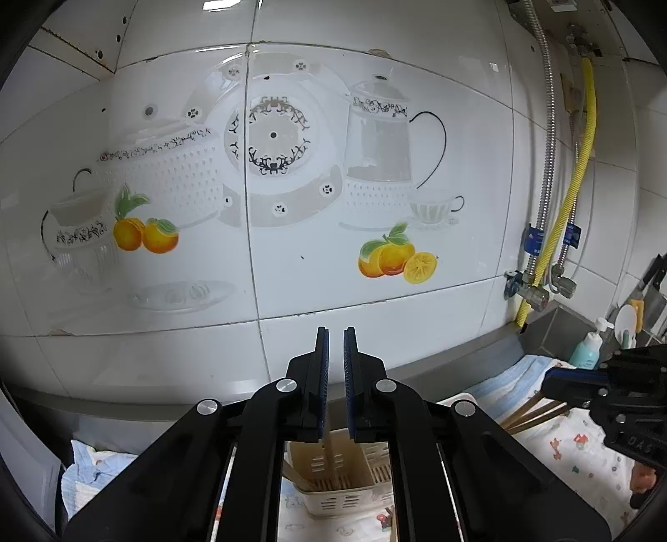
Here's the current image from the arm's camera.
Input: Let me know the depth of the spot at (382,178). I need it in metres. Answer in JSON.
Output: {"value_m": 0.224}
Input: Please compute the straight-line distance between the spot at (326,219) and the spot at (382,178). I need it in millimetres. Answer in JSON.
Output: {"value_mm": 65}
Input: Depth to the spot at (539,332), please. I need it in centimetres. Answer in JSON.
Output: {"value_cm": 45.4}
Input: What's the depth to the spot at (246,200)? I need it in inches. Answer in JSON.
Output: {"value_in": 7.6}
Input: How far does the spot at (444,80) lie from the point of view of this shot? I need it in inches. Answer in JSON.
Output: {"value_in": 7.9}
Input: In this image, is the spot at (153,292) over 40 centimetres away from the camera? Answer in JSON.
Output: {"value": false}
